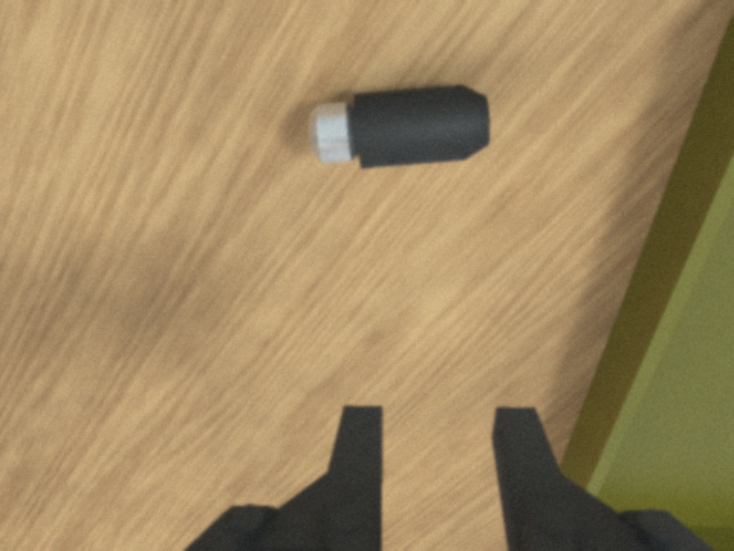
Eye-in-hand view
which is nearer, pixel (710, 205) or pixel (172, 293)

pixel (710, 205)

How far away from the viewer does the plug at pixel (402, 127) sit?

about 0.198 metres

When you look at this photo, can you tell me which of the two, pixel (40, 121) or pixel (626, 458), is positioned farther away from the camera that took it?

pixel (626, 458)

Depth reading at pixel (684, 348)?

about 0.281 metres

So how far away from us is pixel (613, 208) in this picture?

about 0.241 metres

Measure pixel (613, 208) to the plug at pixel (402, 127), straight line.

about 0.089 metres

